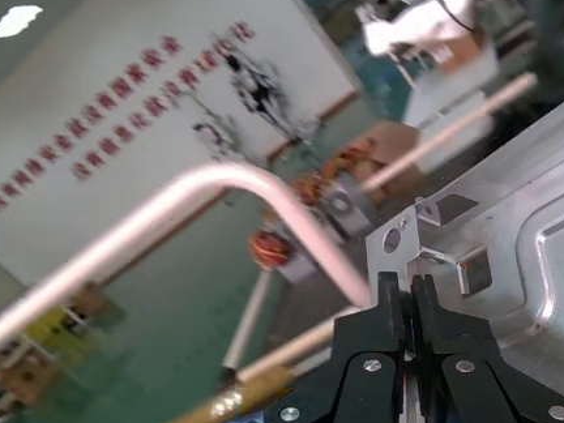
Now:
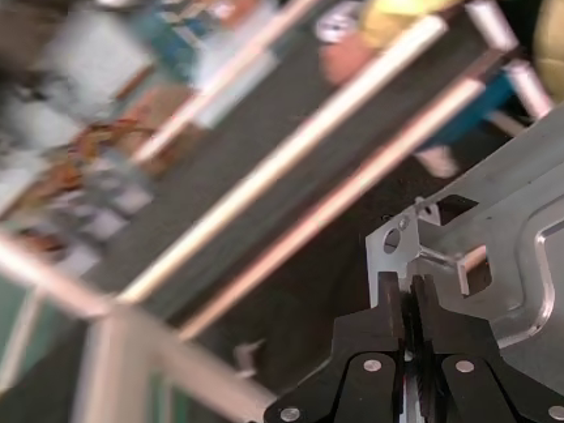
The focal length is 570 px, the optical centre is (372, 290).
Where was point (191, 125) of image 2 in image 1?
[414, 165]
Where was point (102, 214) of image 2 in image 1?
[327, 229]
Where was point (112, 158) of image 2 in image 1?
[345, 182]
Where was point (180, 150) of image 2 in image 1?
[399, 185]
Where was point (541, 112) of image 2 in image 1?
out of view
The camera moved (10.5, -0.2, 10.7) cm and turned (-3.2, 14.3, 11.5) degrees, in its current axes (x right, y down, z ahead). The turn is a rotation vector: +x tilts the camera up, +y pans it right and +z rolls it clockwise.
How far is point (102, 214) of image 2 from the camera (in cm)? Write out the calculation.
Match in image 1: (327, 229)
Lens distortion: small
Without the rotation = (327, 229) rotated by (3.2, -14.3, -11.5) degrees = (162, 218)
Disparity in x = 162 - 102 = 60 px
Pixels from centre = 162 - 372 = -210 px
Depth = (focal length * move right - pixels from centre * move ahead) / disparity = (570 * 10.5 - (-210) * 10.7) / 60 = (5985 - (-2247)) / 60 = 8232 / 60 = 137.2 cm
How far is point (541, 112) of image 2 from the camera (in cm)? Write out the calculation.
Match in image 1: out of view, so can't triangulate
Depth by eye ≈ 92.3 cm
